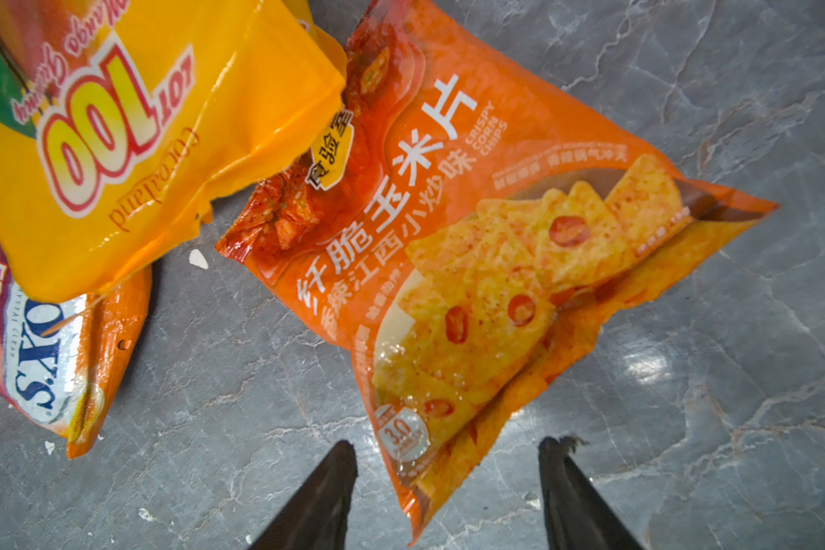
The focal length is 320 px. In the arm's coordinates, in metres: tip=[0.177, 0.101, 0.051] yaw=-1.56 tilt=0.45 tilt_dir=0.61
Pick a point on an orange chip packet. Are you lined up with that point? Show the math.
Orange chip packet: pixel (469, 258)
Spot straight below the gripper: (445, 453)
Gap right in the picture ≈ 0.008 m
Gap up in the picture ≈ 0.056 m
Picture right, in the arm's axes = (cos(yaw), sin(yaw)) = (cos(-1.56), sin(-1.56)) = (0.011, -1.000)
Picture up, in the arm's axes = (-sin(yaw), cos(yaw)) = (1.000, 0.011)
Move = gap right × picture right + gap up × picture up = 0.008 × (0.011, -1.000) + 0.056 × (1.000, 0.011) = (0.056, -0.007) m
Target = tip + move = (0.177, 0.101) + (0.056, -0.007) = (0.233, 0.094) m
Length of the move = √(0.056² + (-0.007)²) = 0.056 m
Lined up (within 0.02 m)? 0.056 ≥ 0.02, so no
